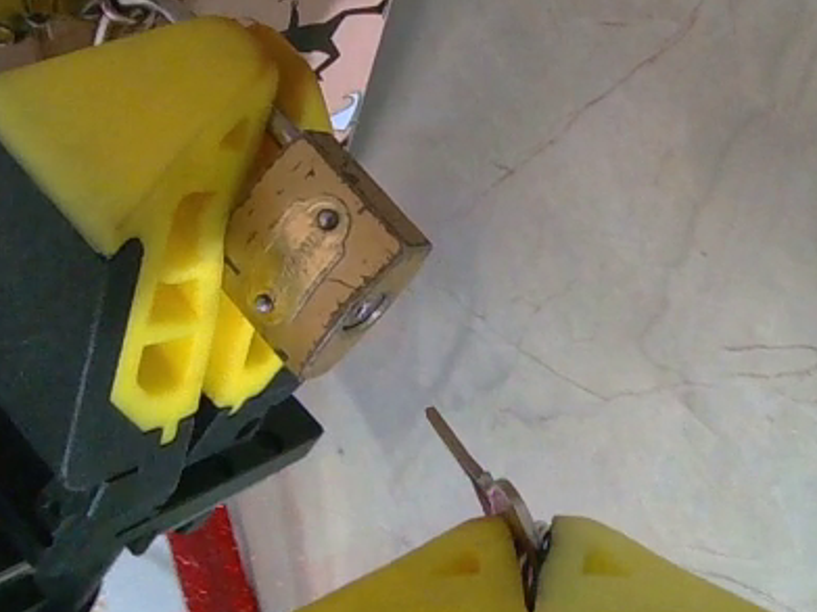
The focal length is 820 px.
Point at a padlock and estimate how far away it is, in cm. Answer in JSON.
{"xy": [327, 280], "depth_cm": 12.2}
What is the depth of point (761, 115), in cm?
11.6
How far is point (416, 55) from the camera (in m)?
0.198
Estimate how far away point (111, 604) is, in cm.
65.6
